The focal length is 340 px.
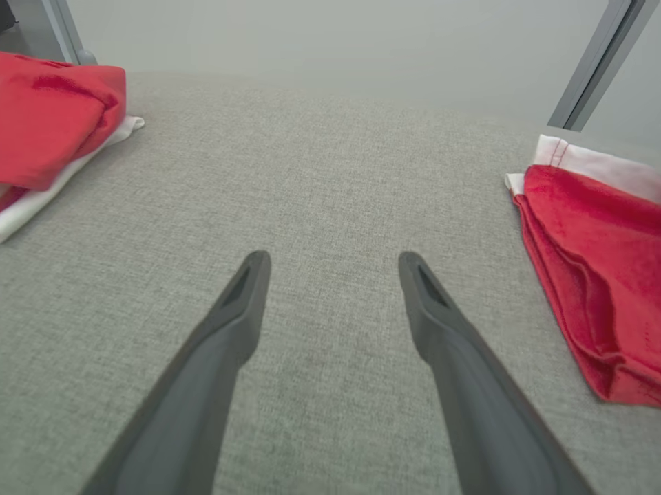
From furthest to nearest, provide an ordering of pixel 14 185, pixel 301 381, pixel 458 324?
pixel 14 185 > pixel 301 381 > pixel 458 324

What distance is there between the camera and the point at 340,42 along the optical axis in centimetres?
57.0

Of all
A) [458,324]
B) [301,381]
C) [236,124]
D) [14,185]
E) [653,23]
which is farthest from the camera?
[653,23]

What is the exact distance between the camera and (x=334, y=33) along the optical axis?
56.3 centimetres

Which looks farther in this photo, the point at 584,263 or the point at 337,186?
the point at 337,186

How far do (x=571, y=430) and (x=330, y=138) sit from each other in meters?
0.223

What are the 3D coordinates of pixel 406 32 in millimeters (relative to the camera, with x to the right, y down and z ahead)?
(125, -354, 531)

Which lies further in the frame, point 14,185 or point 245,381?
point 14,185

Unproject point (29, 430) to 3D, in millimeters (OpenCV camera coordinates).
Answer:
(-108, 66, 120)

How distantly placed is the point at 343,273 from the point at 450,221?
7.5 centimetres

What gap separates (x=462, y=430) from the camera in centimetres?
6.4

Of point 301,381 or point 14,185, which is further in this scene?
point 14,185

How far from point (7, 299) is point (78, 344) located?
0.159ft

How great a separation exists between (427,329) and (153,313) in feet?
0.401

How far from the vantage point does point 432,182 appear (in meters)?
0.218

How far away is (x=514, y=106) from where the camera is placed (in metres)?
0.560

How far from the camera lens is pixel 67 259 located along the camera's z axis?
0.554 feet

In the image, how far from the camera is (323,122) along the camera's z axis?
0.277 m

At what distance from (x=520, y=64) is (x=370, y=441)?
0.616 metres

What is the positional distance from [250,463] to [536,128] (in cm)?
33.8

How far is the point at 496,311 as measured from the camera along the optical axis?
5.96 inches

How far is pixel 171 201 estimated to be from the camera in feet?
0.649

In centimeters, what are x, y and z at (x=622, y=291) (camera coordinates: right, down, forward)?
(12.1, 1.8, 13.1)
